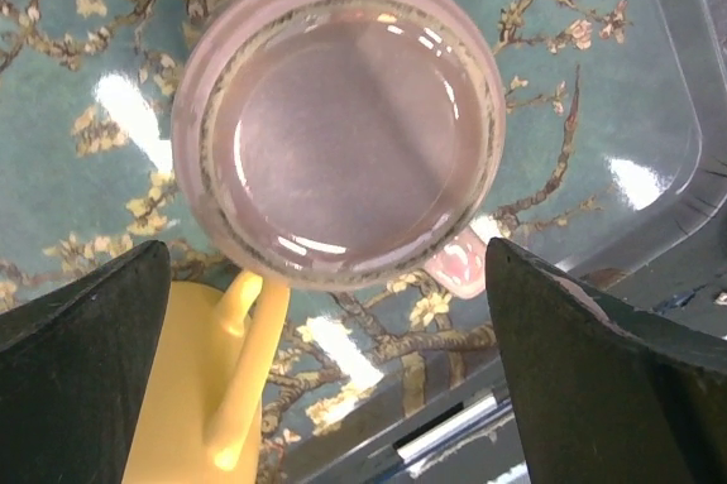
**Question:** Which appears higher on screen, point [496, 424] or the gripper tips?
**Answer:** the gripper tips

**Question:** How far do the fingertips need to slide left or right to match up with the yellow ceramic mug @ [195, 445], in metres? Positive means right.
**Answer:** -0.045

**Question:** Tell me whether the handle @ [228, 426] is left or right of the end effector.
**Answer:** left

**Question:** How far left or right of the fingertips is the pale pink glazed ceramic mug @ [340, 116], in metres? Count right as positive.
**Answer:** 0.004

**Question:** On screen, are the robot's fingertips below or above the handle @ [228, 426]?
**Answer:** above

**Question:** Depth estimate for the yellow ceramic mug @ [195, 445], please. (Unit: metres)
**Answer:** 0.187

